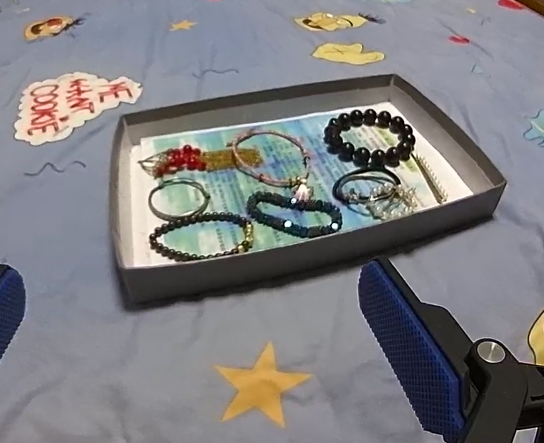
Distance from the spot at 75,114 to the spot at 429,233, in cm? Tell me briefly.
Around 37.2 centimetres, point to point.
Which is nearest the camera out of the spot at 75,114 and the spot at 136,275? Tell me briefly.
The spot at 136,275 is nearer.
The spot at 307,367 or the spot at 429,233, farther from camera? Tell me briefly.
It would be the spot at 429,233.
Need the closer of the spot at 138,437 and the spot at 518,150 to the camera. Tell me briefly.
Closer: the spot at 138,437
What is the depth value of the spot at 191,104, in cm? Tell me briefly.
Roughly 38.0 centimetres from the viewpoint.
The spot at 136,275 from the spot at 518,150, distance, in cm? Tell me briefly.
roughly 38.9 centimetres
